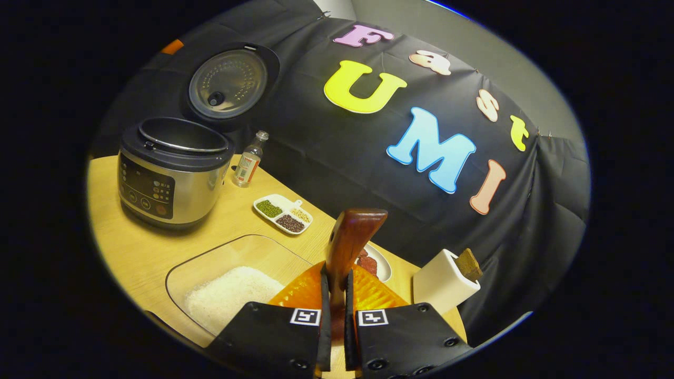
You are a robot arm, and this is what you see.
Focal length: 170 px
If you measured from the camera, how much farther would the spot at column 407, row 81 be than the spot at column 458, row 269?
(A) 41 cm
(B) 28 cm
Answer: (B)
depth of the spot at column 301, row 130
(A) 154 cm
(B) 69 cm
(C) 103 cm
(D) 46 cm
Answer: (B)
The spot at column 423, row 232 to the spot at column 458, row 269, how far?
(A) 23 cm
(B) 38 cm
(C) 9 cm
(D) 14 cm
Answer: (B)
